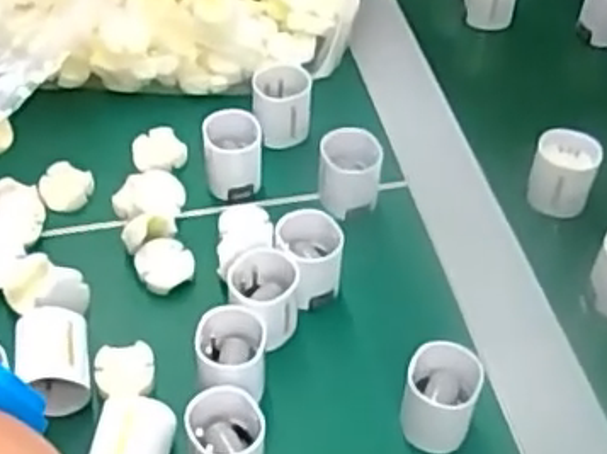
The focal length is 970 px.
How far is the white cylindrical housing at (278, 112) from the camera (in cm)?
51.5
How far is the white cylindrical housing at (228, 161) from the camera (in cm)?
48.6
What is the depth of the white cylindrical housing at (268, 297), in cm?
42.3
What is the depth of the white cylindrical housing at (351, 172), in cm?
47.4
